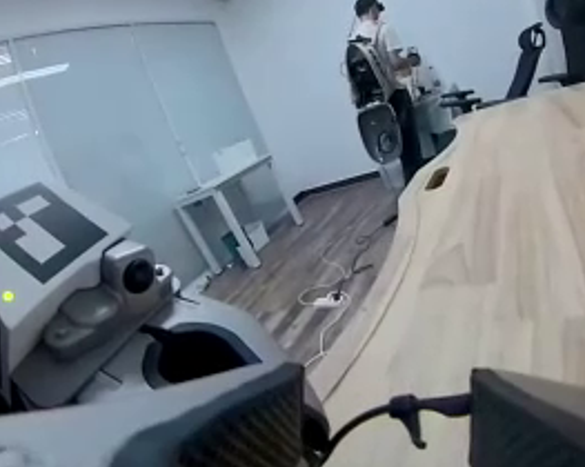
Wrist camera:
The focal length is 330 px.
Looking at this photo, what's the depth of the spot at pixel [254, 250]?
~320 cm
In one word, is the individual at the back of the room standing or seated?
Standing
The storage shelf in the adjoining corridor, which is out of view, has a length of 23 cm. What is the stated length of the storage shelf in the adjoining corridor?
23 cm
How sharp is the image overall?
Somewhat soft and blurry
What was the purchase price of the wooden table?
The price of the table cannot be determined from the photo.
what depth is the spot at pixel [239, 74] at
~400 cm
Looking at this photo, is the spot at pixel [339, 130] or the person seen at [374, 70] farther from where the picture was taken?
the spot at pixel [339, 130]
